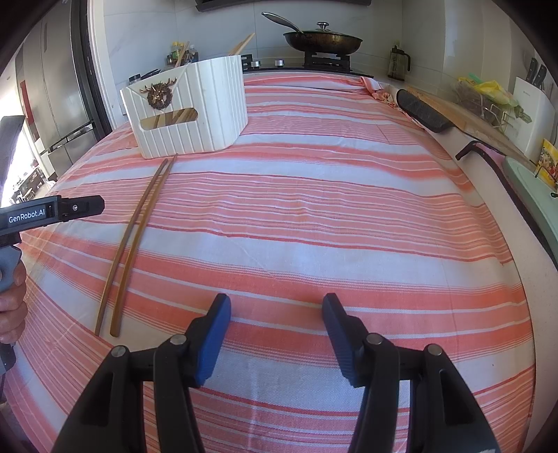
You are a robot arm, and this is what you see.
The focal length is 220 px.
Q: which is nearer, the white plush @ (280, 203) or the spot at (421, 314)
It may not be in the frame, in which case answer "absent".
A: absent
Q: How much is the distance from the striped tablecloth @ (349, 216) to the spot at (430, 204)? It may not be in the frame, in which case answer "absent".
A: 9.7 cm
